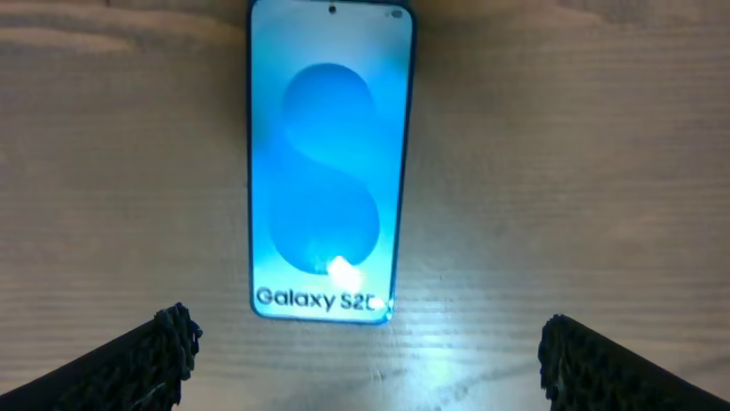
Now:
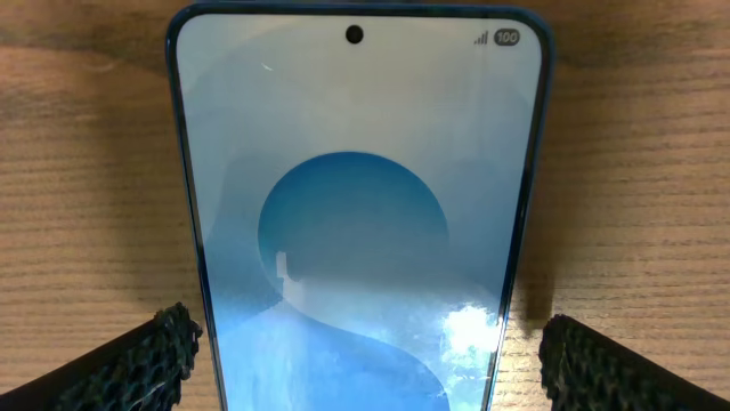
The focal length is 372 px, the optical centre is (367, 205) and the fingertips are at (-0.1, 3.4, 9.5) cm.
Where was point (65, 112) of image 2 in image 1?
[186, 44]
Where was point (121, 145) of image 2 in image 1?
[213, 62]
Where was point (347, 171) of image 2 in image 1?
[326, 75]
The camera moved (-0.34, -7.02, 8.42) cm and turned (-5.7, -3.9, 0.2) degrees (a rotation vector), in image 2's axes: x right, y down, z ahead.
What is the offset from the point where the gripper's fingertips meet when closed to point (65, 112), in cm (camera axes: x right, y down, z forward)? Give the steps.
In image 1: (186, 44)
Lens distortion: small
Without the rotation = (186, 44) rotated by (5.7, 3.9, -0.2) degrees = (208, 4)
Parallax in x = 208 − 65 = 143 px
Pixels from centre = 208 − 367 = -159 px
Depth = (focal length × move right − pixels from centre × move ahead) / parallax = (372 × (-0.34) − (-159) × 8.42) / 143 = (-126.48 − (-1338.78)) / 143 = 1212.3 / 143 = 8.5 cm
Right of the camera ≈ -7.0 cm
Down from the camera ≈ -2.2 cm
From the fingertips = (right, down, depth) − fingertips = (-7.0, -2.2, 8.5) − (-0.1, 3.4, 9.5) = (-6.9, -5.6, -1.0) cm
Would closing now pinch that exact spot? no
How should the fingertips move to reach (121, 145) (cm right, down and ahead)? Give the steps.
In image 1: (213, 62)
Lens distortion: small
Without the rotation = (213, 62) rotated by (5.7, 3.9, -0.2) degrees = (235, 23)
Parallax in y = 23 − 145 = -122 px
Pixels from centre = 23 − 205 = -182 px
Depth = (focal length × move down − pixels from centre × move ahead) / parallax = (372 × (-7.02) − (-182) × 8.42) / (-122) = (-2611.44 − (-1532.44)) / (-122) = -1079 / (-122) = 8.8 cm
Right of the camera = (x − centre x) × depth / focal length = (121 − 367) × 8.8 / 372 = -5.8 cm
Down from the camera = (y − centre y) × depth / focal length = (145 − 205) × 8.8 / 372 = -1.4 cm
From the fingertips = (right, down, depth) − fingertips = (-5.8, -1.4, 8.8) − (-0.1, 3.4, 9.5) = (-5.7, -4.8, -0.7) cm
Would closing now pinch that exact spot? no
